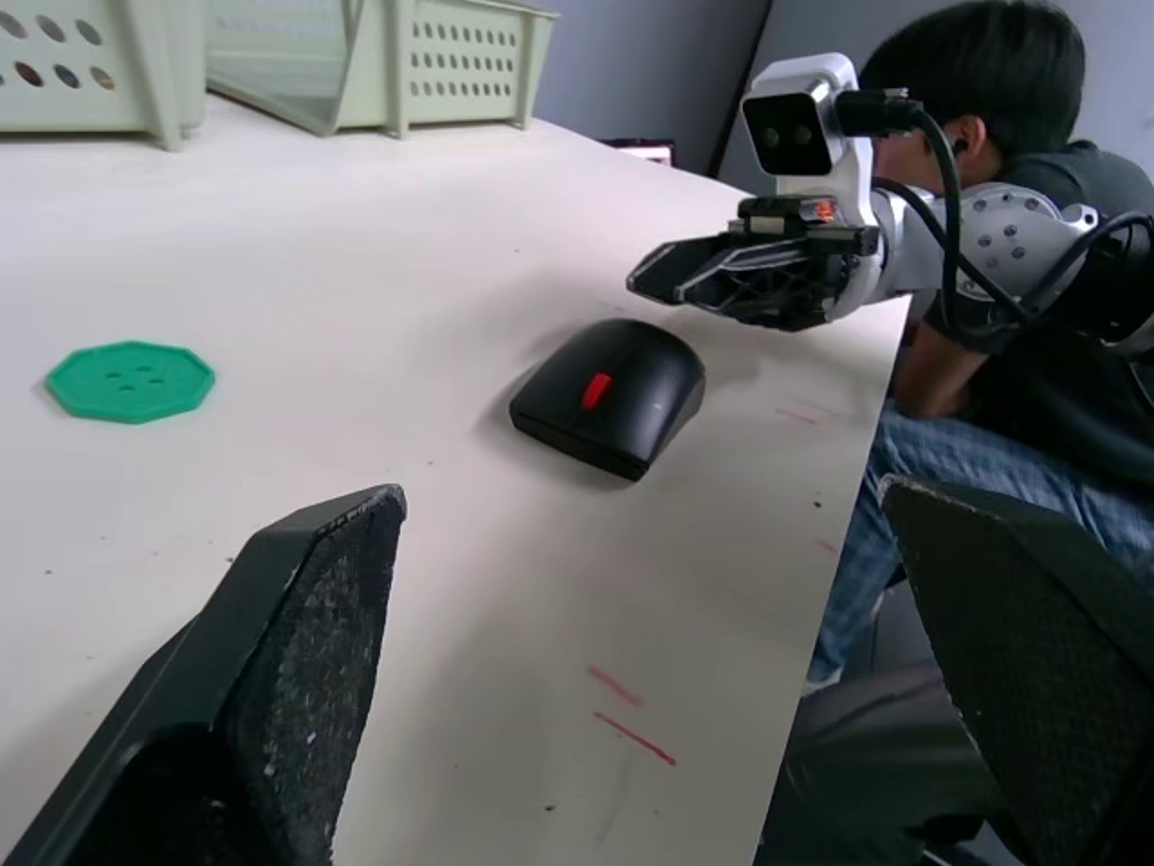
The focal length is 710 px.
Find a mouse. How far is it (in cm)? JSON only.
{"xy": [610, 397], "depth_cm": 26.2}
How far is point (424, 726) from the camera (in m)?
0.152
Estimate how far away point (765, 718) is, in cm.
17.7
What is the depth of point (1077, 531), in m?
0.070
